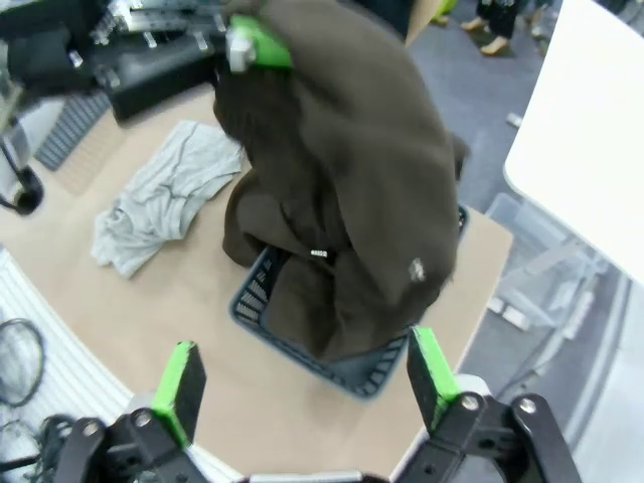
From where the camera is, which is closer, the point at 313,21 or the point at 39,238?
the point at 313,21

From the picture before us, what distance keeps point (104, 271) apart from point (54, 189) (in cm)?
28.1

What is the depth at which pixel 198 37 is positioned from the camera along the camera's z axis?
15.8 centimetres

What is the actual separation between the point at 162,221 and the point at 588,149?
0.94 metres

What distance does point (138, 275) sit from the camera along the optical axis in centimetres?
60.9

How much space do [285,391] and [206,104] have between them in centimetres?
60.5

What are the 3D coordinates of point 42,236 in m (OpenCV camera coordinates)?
(-0.618, -0.031, 0.646)

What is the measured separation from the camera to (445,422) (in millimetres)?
85

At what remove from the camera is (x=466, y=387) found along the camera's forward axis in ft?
0.32

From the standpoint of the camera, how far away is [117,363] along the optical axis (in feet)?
1.83

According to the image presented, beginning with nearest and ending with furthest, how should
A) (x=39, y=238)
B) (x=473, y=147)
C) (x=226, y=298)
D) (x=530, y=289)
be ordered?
(x=226, y=298), (x=39, y=238), (x=530, y=289), (x=473, y=147)

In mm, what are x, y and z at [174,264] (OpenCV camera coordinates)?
(-259, 23, 614)

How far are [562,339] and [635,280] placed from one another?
941 mm

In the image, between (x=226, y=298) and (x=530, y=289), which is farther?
(x=530, y=289)

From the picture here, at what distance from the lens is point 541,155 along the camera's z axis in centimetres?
67.3

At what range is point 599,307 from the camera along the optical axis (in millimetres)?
1413

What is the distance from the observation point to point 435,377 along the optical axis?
105 millimetres

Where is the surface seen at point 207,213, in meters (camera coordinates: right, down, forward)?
(-0.206, -0.067, 0.643)

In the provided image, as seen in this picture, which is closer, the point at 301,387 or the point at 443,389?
the point at 443,389

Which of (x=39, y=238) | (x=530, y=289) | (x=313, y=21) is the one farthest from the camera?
(x=530, y=289)

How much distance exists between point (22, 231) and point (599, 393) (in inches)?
85.78

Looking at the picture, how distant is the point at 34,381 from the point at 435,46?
2491 millimetres

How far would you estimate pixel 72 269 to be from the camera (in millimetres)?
619
